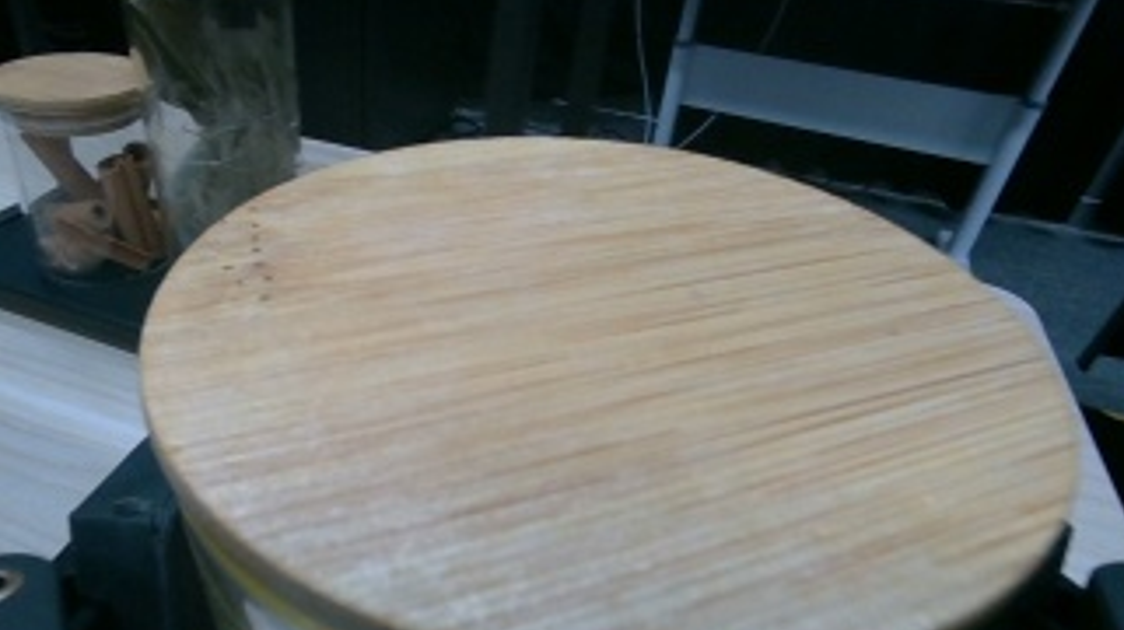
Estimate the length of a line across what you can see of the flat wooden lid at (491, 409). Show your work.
True span ≈ 7.9 cm
Endpoints: (146, 394), (1073, 436)
Apparent span = √((1073 - 146)² + (436 - 394)²) = 928 px
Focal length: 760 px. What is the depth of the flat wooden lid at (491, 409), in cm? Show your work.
Depth = focal length · true span / apparent span = 760 · 7.9 / 928 = 6.5 cm
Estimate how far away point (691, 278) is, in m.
0.080
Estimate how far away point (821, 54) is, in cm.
182.3
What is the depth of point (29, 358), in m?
0.337
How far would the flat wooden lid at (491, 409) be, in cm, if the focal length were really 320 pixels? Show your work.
Depth = focal length · true span / apparent span = 320 · 7.9 / 928 = 2.7 cm
